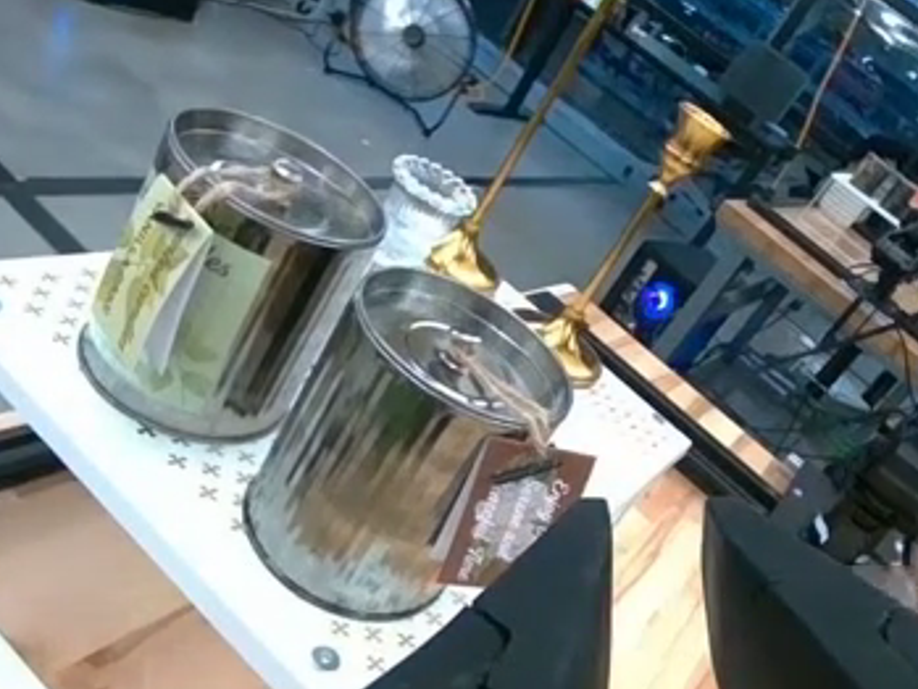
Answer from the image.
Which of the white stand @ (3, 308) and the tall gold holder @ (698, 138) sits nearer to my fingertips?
the white stand
